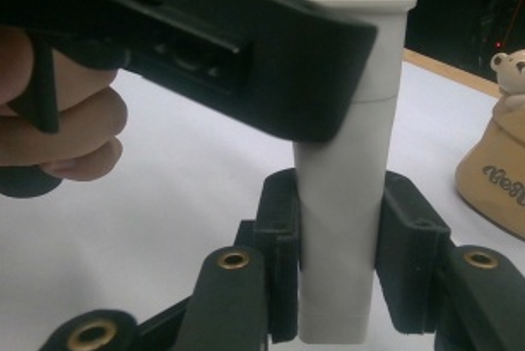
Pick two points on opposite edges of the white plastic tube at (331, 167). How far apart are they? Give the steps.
Physical size ≈ 2.0 cm
Opposite edges: (296, 164), (385, 172)
Size in pixels = √((385 - 296)² + (172 - 164)²) = 89 px
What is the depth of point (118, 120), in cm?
13.6
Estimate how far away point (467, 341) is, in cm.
6.5
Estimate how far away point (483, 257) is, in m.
0.07
